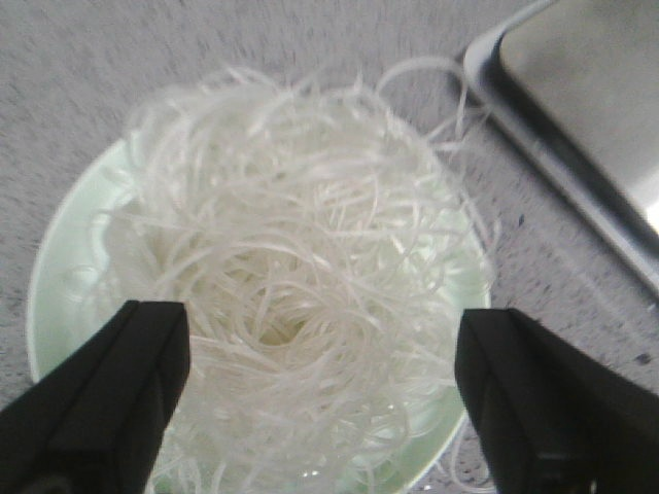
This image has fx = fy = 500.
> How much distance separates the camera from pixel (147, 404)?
Approx. 82 millimeters.
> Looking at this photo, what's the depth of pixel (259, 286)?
Approx. 202 millimeters.
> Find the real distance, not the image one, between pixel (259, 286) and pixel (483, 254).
Approx. 111 millimeters.
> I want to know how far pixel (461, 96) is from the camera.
Approx. 269 millimeters.
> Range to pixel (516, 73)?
Approx. 237 millimeters.
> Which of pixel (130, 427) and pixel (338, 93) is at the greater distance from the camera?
Pixel (338, 93).
